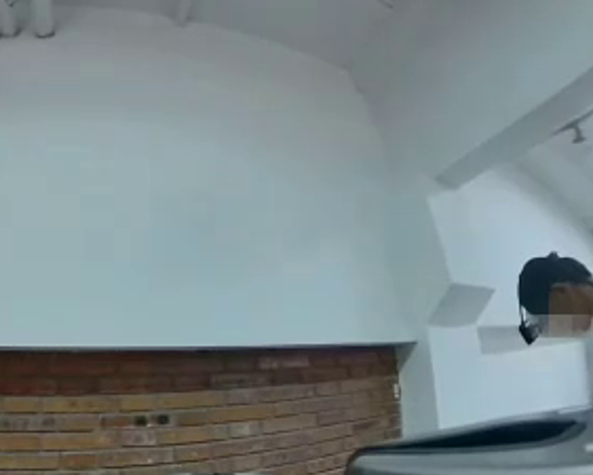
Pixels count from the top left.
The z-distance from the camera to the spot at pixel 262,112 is 1.5m.
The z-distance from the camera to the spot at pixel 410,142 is 1.7m.
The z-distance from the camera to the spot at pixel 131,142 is 1.1m.
